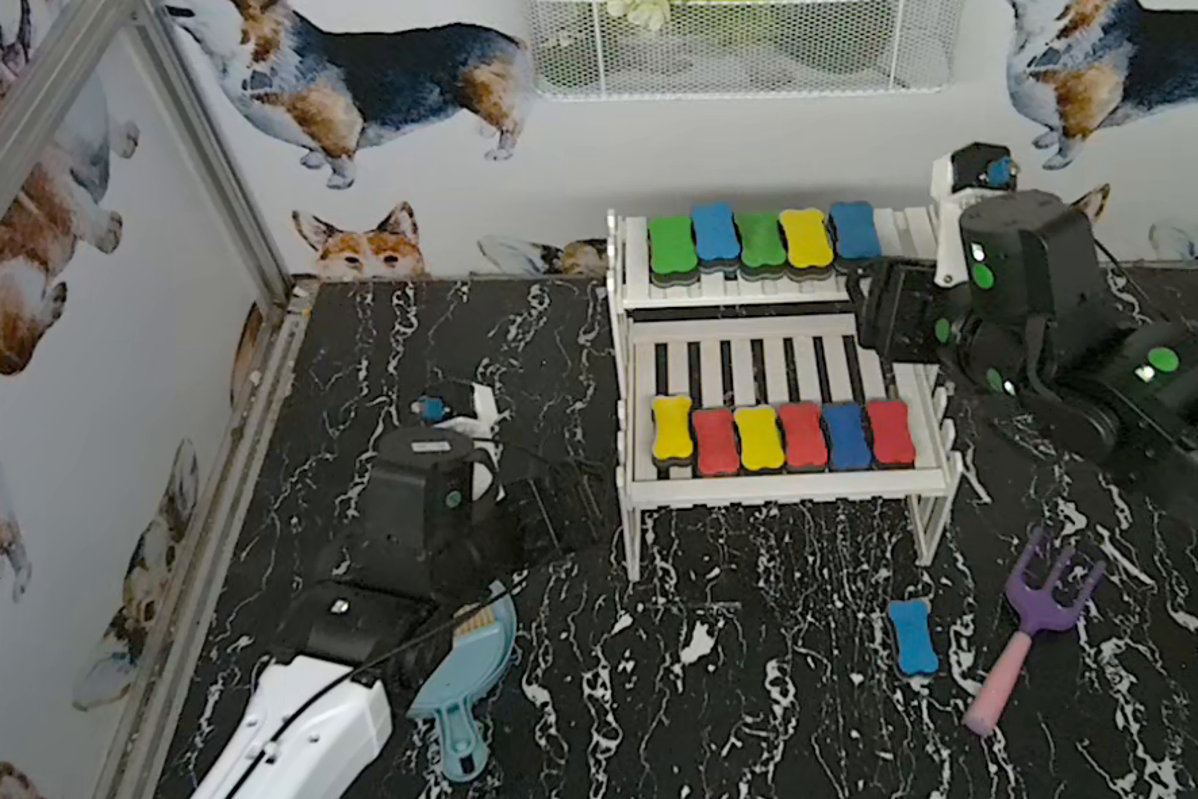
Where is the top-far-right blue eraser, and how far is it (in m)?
(916, 653), 0.920 m
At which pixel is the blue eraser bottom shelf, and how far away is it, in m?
(848, 448), 0.896 m
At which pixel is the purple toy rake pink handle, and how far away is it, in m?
(1056, 602), 0.959 m
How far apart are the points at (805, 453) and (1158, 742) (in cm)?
39.4
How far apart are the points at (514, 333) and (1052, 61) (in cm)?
67.0
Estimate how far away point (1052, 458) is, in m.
1.068
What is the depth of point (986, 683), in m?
0.901
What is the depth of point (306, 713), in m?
0.516
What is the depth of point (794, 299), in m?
0.849
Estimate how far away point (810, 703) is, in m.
0.901
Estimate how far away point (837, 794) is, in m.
0.849
